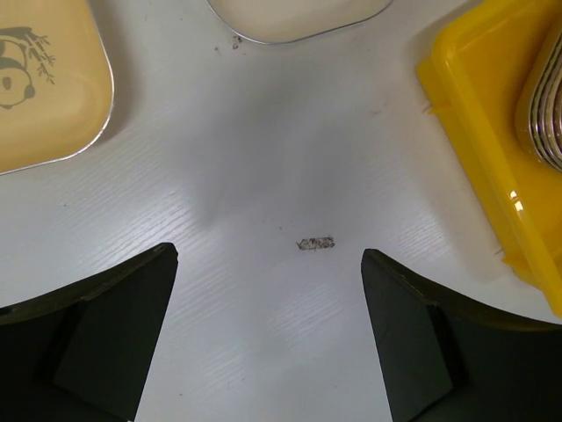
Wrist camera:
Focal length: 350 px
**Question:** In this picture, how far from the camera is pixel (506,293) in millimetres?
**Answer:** 320

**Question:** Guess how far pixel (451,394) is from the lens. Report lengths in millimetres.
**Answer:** 71

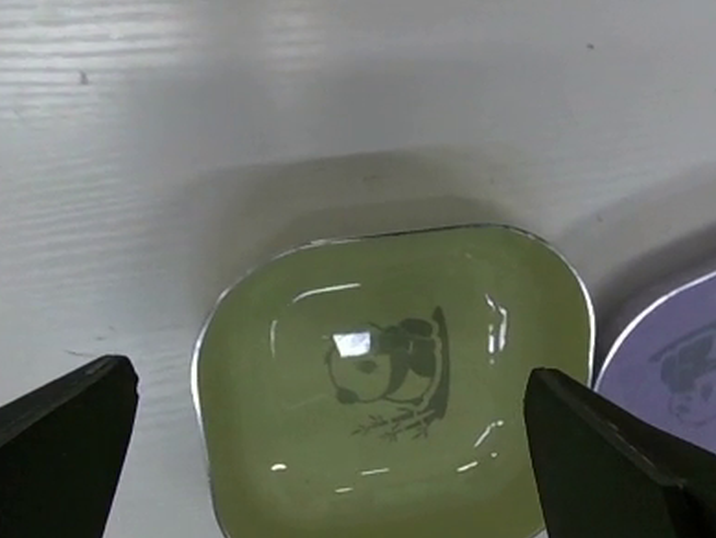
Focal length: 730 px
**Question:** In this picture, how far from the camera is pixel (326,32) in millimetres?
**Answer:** 245

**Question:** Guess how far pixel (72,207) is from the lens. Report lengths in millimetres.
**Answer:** 249

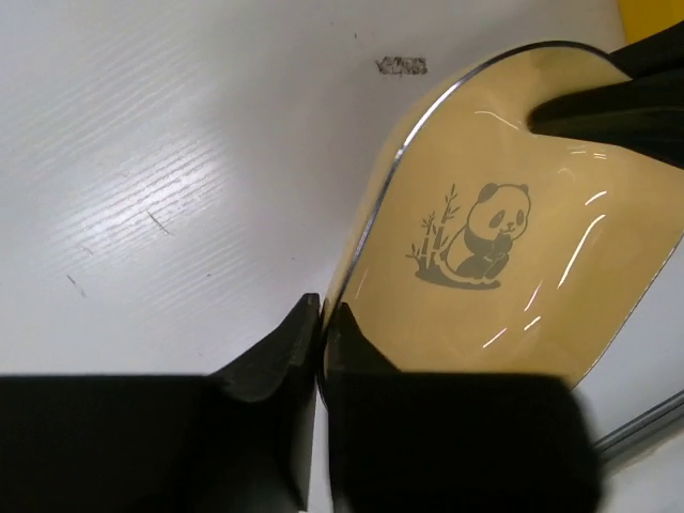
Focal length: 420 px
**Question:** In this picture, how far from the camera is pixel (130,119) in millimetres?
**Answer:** 231

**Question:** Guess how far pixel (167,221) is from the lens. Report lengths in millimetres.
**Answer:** 253

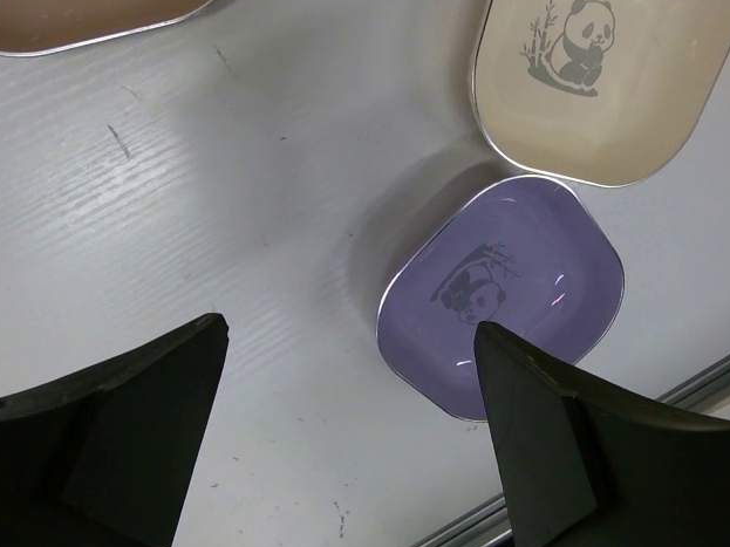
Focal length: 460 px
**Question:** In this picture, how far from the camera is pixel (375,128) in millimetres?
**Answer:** 249

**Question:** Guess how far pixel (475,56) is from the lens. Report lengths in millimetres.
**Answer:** 231

